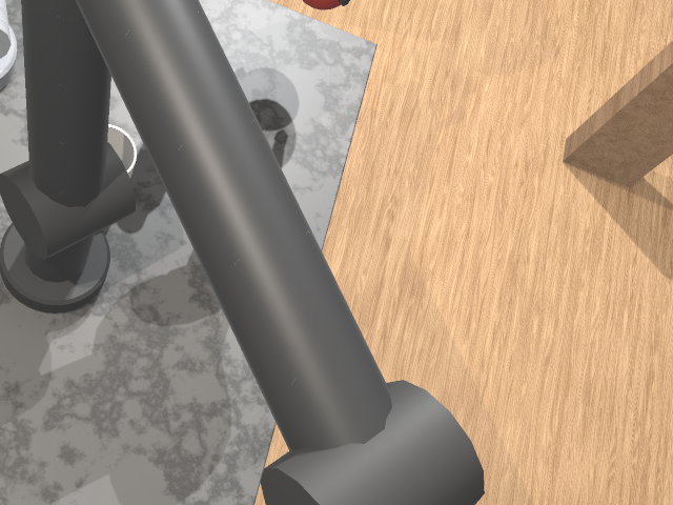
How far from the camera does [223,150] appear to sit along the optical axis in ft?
1.961

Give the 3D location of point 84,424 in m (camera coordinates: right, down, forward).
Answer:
(-0.274, 0.187, 1.089)

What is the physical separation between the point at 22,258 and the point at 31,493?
0.833 ft

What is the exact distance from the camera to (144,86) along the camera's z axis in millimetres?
606

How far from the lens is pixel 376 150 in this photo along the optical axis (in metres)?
2.317

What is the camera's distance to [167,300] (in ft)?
3.854

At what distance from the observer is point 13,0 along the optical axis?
49.65 inches

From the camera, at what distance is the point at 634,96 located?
87.17 inches

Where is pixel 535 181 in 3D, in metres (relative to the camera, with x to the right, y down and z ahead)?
(0.476, -0.170, 2.430)

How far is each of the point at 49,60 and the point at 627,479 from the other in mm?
1779

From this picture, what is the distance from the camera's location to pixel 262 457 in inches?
44.87

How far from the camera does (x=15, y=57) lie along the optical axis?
119.6 cm

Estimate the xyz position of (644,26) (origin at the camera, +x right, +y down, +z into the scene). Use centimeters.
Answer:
(82.9, -60.8, 275.1)

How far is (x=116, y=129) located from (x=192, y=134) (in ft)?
1.883

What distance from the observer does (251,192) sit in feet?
1.961

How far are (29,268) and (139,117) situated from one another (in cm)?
53.8

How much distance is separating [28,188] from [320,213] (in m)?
0.445

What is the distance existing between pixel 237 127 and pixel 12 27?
2.478ft
